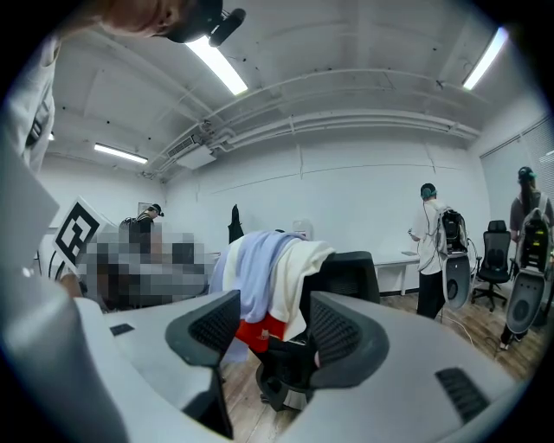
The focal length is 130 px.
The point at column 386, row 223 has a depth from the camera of 1.6 meters.
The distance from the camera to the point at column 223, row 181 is 2.5 meters.
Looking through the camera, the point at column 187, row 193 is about 2.9 meters away.
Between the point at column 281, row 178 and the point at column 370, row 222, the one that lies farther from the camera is the point at column 281, row 178.
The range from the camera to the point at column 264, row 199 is 2.2 meters.
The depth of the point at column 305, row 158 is 2.0 meters.
